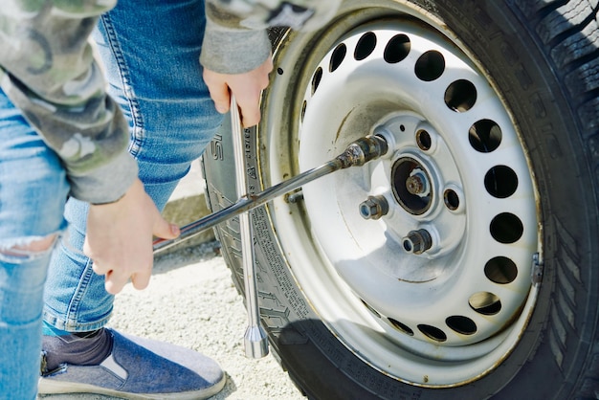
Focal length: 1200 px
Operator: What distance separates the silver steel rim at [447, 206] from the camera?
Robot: Looks like 4.6 ft.
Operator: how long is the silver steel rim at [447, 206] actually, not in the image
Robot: around 1.5 ft
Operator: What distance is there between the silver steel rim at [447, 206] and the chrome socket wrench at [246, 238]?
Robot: ~0.8 ft
